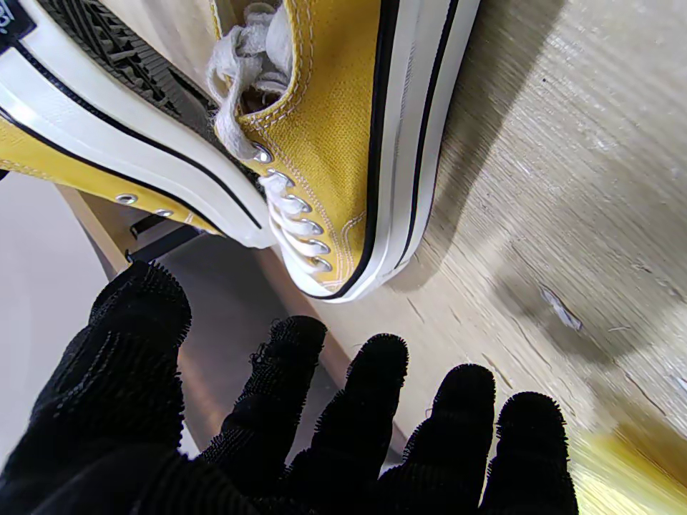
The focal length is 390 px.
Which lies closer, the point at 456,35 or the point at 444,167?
the point at 456,35

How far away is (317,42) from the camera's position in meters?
0.088

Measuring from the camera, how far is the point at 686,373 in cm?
11.4

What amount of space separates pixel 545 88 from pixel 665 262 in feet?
0.168

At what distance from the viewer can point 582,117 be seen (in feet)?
0.331

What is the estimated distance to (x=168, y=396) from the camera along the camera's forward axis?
6.6 cm

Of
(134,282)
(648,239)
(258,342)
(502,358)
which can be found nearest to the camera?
(134,282)

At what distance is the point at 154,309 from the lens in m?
0.077

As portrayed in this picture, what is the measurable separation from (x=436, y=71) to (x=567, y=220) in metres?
0.057

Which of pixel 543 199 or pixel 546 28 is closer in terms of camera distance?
pixel 546 28

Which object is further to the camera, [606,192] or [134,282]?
[606,192]

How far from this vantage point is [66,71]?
11.4 centimetres

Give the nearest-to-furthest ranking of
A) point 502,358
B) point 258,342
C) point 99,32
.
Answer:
point 99,32
point 502,358
point 258,342

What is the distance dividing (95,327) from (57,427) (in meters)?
0.021

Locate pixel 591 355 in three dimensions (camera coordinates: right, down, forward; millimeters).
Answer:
(83, 33, 140)

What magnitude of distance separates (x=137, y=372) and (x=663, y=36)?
114 mm

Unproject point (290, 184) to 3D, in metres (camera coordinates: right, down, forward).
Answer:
(-0.018, -0.024, 0.128)

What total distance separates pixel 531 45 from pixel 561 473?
4.05 inches

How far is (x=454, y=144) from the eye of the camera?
14.2 cm

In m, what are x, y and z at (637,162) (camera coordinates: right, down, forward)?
(0.065, -0.021, 0.096)

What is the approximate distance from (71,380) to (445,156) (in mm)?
133

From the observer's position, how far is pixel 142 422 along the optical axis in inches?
2.33

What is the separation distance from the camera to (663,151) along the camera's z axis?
0.299 feet
